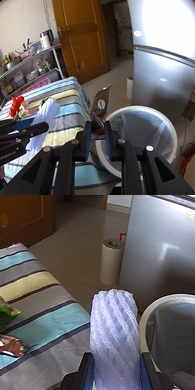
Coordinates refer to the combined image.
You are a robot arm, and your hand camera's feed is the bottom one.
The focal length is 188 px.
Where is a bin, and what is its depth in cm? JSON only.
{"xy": [144, 321], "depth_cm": 31.6}
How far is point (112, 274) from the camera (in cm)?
107.3
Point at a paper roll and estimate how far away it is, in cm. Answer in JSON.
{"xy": [111, 260], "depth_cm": 101.1}
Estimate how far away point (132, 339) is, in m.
0.119
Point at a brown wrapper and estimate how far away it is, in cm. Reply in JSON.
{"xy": [7, 344], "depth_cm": 18.9}
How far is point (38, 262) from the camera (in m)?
0.341
